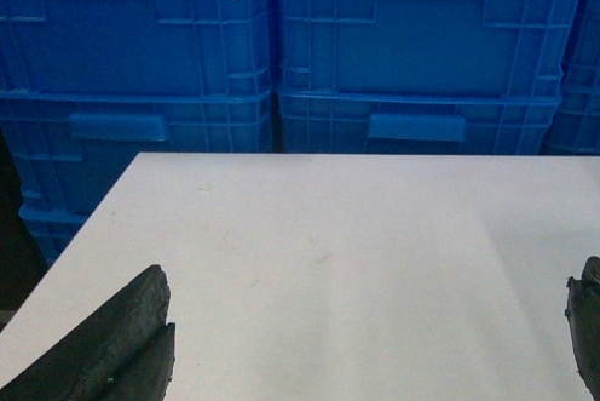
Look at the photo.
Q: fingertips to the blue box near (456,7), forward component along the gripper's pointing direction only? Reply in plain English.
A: Along the tool axis, the blue box near (456,7) sits beyond the tool tip by 42.7 cm.
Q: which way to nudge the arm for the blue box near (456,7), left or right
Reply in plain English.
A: For alignment with the blue box near (456,7), the direction of travel is right.
